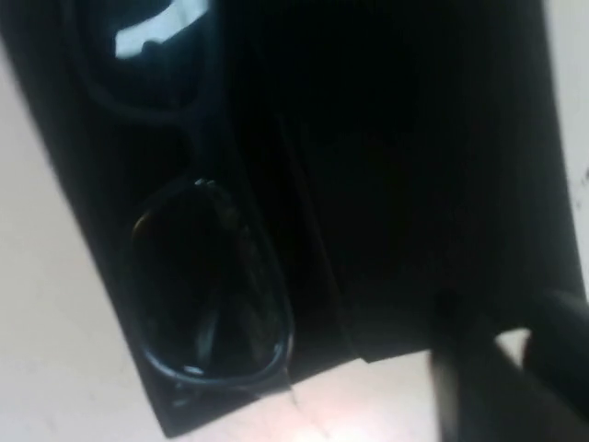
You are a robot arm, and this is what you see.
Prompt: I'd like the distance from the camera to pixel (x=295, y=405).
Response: 8.7 in

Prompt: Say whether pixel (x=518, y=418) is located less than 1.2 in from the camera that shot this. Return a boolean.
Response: false

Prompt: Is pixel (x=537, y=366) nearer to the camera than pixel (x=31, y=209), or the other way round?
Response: pixel (x=537, y=366)

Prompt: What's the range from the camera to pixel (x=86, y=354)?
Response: 7.5 in

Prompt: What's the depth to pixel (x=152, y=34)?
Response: 6.7 in

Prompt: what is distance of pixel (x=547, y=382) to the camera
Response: 4.4 in

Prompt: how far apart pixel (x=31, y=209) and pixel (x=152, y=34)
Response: 2.6 in

